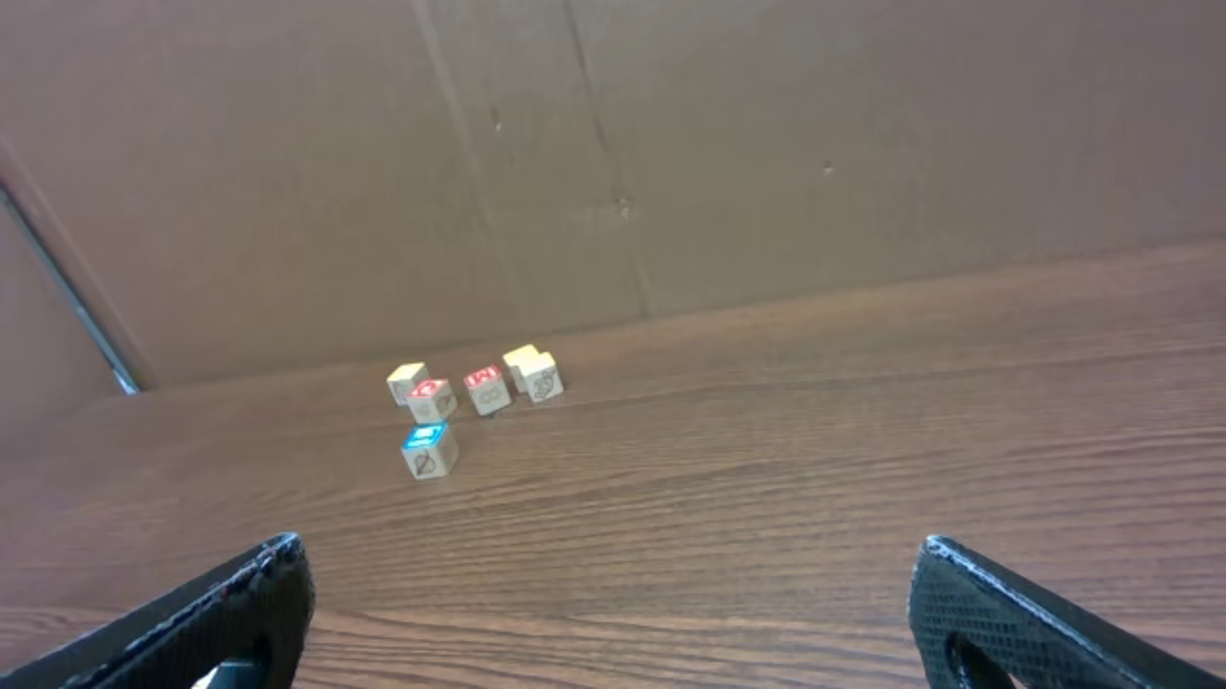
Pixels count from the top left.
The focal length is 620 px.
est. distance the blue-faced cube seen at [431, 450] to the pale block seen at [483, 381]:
91 mm
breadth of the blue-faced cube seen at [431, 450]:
40 mm
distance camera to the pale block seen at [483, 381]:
547 mm
